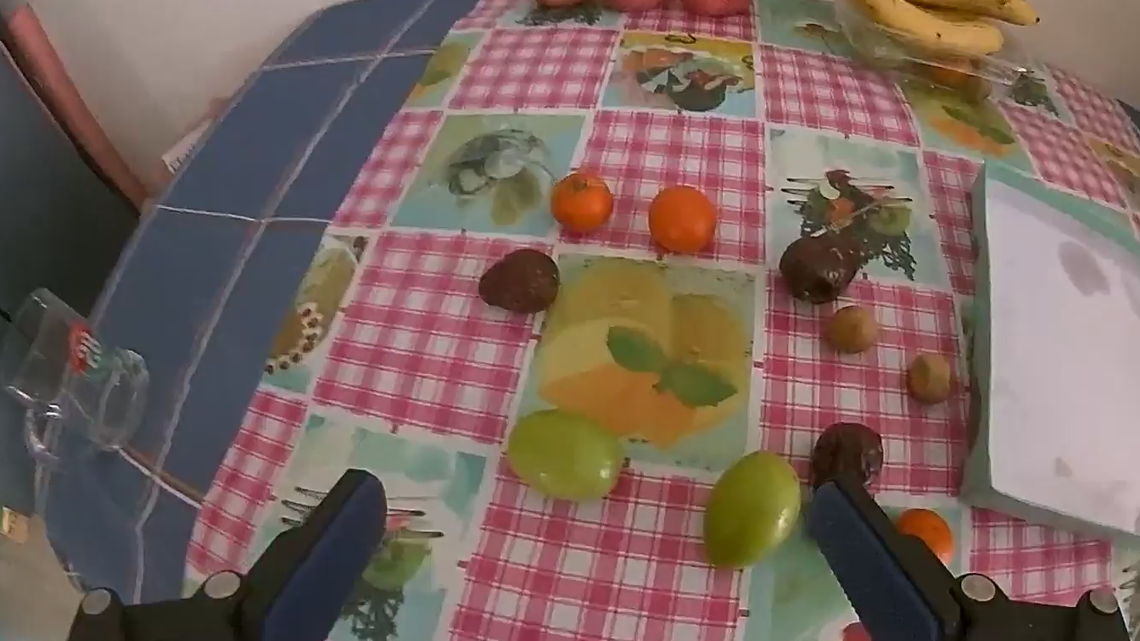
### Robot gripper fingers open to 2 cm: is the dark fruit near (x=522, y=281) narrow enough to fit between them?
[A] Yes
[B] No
B

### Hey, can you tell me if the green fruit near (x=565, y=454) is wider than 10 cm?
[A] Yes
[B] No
B

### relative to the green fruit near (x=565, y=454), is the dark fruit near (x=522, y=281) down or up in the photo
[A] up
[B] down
A

